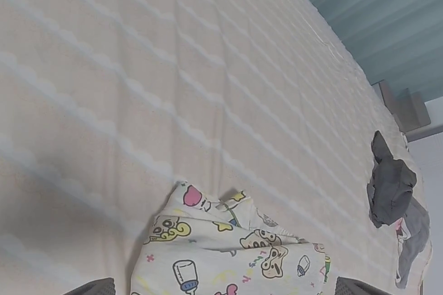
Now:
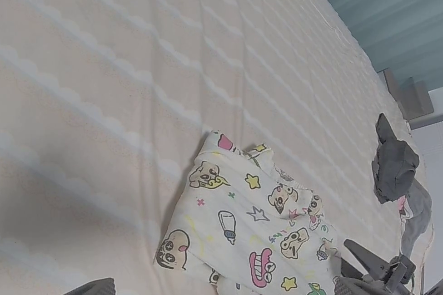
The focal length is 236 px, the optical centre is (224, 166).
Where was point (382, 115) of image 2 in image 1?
[378, 133]
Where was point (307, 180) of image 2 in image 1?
[295, 220]
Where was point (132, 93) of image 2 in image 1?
[93, 148]
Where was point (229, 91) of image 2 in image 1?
[207, 132]
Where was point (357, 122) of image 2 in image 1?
[352, 144]
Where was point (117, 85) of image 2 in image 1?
[77, 140]
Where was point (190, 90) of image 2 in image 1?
[160, 137]
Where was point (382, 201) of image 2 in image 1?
[378, 225]
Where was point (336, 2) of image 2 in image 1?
[329, 15]
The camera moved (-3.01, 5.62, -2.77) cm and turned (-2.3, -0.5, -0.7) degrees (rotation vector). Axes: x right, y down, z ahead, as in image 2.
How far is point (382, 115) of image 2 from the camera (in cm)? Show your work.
Match in image 1: (378, 133)
Lens distortion: too large to triangulate
Estimated depth ≈ 94.5 cm
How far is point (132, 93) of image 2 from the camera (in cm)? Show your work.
Match in image 1: (93, 148)
Lens distortion: too large to triangulate
Estimated depth ≈ 26.7 cm
